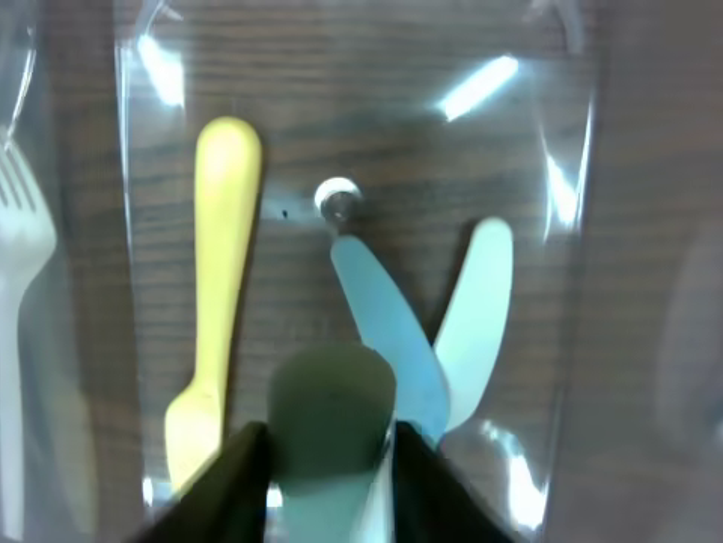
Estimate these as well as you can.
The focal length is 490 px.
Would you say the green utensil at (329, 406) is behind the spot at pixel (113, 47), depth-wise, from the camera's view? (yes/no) No.
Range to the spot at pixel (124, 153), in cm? About 17.2 cm.
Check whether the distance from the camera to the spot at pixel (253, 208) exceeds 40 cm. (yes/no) No.
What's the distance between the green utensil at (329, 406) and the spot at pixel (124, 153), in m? About 0.137 m.
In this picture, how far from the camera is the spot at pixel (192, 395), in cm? About 18.3 cm.
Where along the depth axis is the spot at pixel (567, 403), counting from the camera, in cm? About 18.4 cm.
